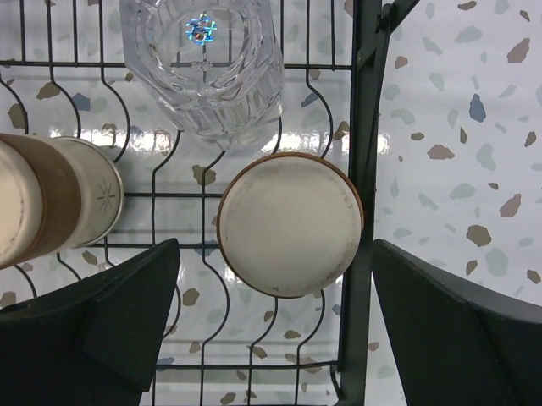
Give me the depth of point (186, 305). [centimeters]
Maybe 26.5 cm.
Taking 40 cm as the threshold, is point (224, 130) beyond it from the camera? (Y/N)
N
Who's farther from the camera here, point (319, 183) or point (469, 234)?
That's point (469, 234).
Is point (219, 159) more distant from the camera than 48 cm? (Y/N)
N
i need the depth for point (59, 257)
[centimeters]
25.9 cm.
